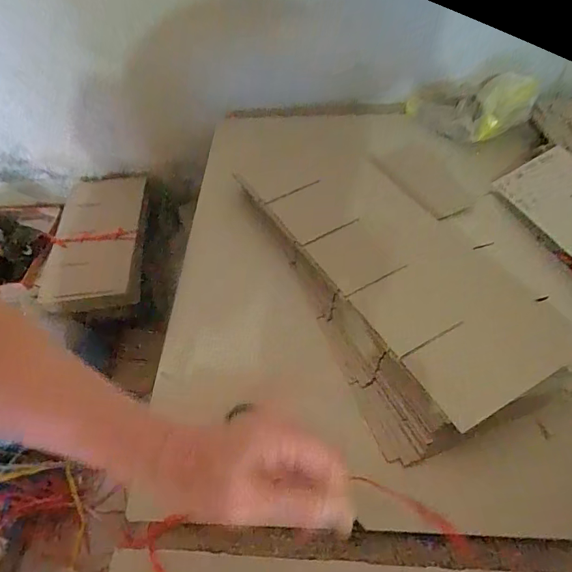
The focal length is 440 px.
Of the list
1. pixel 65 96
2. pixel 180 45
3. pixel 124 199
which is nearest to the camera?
pixel 180 45

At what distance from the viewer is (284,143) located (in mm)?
897

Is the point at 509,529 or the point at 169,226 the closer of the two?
the point at 509,529

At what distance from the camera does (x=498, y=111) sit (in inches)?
32.17

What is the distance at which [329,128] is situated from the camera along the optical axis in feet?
2.738

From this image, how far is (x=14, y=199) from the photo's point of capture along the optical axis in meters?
1.007

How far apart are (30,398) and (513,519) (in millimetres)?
484

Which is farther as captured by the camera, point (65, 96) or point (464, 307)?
point (65, 96)

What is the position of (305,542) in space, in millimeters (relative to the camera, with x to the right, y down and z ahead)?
(21, 273, 465)

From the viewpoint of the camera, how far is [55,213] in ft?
3.392

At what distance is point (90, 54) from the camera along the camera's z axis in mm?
674

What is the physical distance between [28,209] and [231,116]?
0.561m

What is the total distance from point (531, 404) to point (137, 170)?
84.5cm

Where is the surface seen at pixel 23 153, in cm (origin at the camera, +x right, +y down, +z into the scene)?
(-55.5, -28.1, 92.5)

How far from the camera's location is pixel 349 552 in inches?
18.13

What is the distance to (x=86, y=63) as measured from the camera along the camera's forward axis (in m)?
0.701

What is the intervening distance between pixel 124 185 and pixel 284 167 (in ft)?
1.190

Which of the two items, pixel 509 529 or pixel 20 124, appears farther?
pixel 20 124

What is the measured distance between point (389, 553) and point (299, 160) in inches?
29.10

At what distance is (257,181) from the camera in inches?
42.44

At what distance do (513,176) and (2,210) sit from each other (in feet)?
3.563

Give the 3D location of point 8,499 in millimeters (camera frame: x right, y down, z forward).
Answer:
(-515, 395, 810)

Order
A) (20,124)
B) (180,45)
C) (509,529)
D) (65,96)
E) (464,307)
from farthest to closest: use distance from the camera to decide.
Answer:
(20,124), (65,96), (464,307), (180,45), (509,529)
